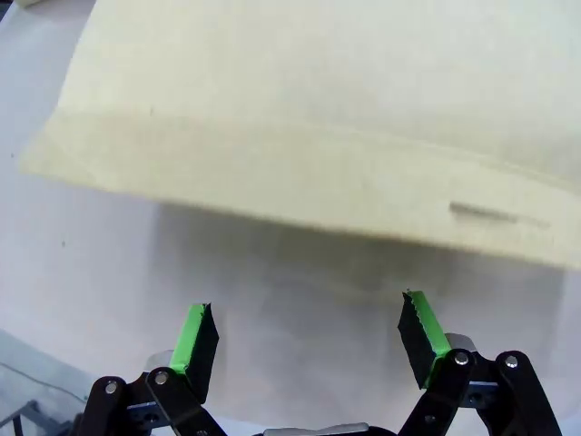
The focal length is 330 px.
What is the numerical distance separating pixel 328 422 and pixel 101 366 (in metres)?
0.138

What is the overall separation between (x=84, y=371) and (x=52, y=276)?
0.209 feet

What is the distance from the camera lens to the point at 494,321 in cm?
16.0

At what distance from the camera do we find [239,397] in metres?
0.161

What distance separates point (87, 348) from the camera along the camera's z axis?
0.166m

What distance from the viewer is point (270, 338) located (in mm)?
164

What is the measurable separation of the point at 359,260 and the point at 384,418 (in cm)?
9.2

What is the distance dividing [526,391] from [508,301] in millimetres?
108

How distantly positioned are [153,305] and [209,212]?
0.199 feet

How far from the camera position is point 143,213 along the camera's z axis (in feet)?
0.567

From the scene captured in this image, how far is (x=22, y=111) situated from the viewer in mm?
186

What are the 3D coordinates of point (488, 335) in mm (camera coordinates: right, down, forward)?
(115, 65, 160)

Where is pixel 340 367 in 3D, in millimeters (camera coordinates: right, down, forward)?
(27, 76, 161)

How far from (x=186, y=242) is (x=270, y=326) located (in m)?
0.063

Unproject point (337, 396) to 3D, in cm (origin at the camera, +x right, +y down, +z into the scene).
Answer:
(2.5, 9.3, 16.0)

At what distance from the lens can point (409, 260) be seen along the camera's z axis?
0.544ft

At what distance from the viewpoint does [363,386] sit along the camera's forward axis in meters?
0.160

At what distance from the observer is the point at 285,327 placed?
0.164 m
